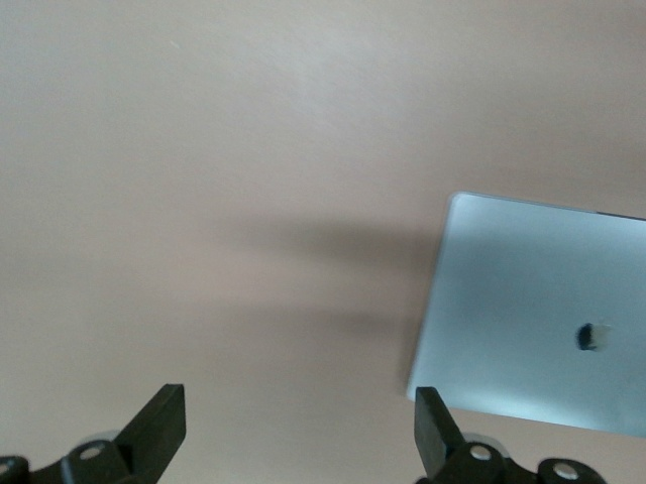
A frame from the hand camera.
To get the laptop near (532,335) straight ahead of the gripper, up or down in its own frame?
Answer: Down.
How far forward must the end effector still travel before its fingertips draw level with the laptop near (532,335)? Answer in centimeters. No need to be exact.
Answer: 19 cm.
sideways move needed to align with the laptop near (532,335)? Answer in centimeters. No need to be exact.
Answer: Right by 20 cm.
